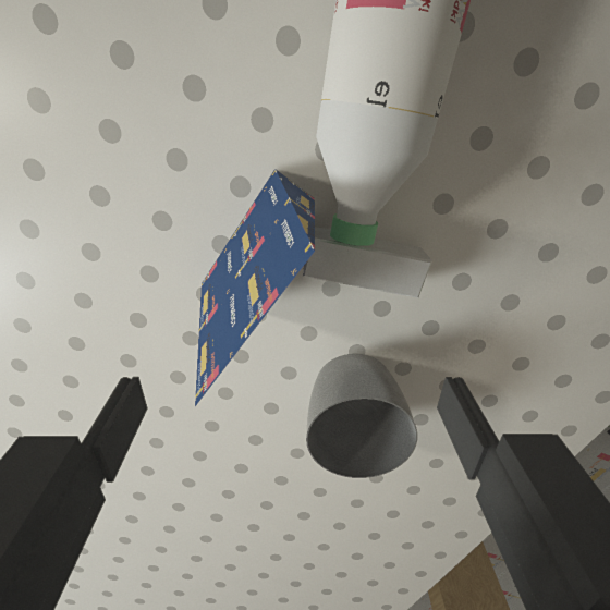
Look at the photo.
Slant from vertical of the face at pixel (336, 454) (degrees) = 3°
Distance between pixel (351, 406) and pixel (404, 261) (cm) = 16.3 centimetres
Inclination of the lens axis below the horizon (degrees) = 63°
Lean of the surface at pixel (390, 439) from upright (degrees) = 4°
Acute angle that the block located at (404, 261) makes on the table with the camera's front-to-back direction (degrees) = 82°
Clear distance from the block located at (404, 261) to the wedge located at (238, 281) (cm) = 1.0 centimetres
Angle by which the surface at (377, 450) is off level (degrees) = 87°
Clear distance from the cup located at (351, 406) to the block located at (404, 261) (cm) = 7.0 centimetres
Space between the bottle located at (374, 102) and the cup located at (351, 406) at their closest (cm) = 10.7 centimetres
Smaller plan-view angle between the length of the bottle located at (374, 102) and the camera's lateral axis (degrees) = 82°
